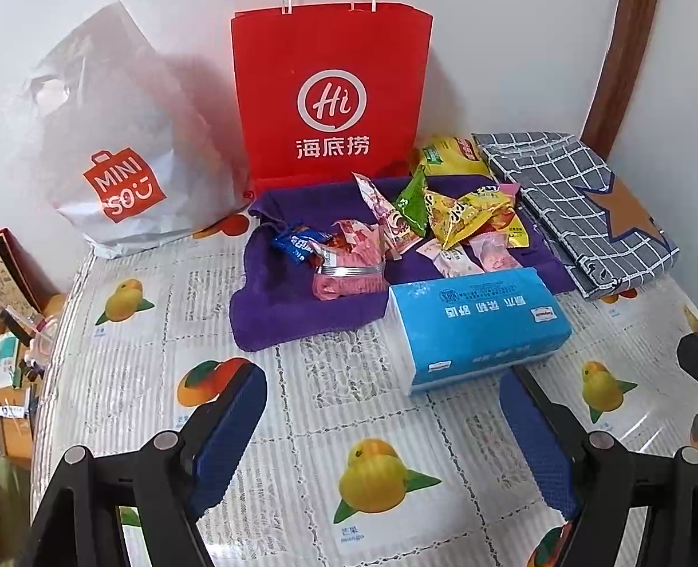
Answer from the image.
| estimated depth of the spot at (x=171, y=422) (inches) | 10.7 |
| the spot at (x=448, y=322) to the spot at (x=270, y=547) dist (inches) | 9.1 |
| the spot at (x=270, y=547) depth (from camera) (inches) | 8.0 |
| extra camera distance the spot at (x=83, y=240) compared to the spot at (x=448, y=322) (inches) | 6.8 |
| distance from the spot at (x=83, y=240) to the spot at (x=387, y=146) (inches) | 19.7 |
